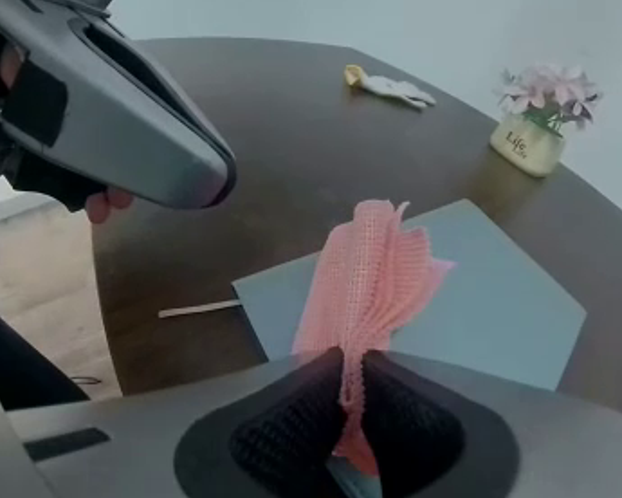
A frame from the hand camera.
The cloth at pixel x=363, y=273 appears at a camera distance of 12 cm.
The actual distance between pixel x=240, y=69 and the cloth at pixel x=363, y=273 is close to 51 cm.
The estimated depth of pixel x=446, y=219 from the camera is 22 cm.
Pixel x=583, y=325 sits 17 cm from the camera.
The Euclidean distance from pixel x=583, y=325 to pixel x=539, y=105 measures 31 cm.
